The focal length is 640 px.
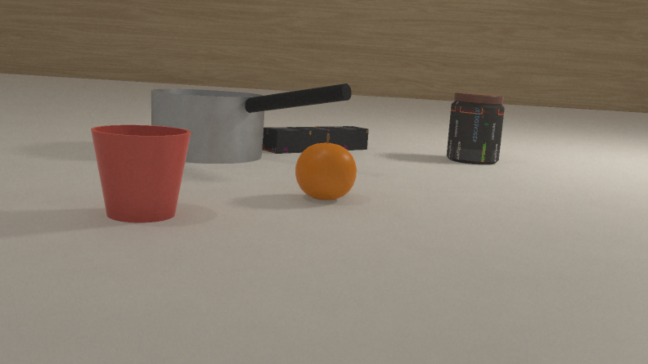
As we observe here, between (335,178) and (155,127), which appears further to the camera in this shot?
(335,178)

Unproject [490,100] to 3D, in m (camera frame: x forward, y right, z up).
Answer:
(1.036, 0.271, 0.133)

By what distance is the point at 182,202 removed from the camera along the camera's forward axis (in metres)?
0.658

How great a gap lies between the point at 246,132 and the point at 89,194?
30.0cm

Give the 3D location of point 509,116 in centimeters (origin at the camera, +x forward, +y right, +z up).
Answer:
(233.6, 68.1, 24.1)

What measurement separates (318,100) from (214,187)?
7.55 inches

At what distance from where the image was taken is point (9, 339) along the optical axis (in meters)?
0.331

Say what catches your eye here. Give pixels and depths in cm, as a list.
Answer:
- cup (140,170): 55.4 cm
- pot (230,118): 90.3 cm
- box (312,136): 107.8 cm
- jar (475,128): 104.1 cm

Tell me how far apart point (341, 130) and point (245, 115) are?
24.3 centimetres

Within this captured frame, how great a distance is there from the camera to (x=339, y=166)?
2.229ft

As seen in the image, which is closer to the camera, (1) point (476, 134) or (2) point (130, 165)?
(2) point (130, 165)

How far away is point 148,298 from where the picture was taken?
0.395 metres

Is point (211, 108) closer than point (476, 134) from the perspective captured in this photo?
Yes

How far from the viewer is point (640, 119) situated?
264.3 cm

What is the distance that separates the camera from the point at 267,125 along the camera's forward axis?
4.868 feet

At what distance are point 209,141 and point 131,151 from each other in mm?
354

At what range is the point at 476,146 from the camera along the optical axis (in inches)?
41.16

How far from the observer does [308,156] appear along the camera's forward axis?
686 millimetres
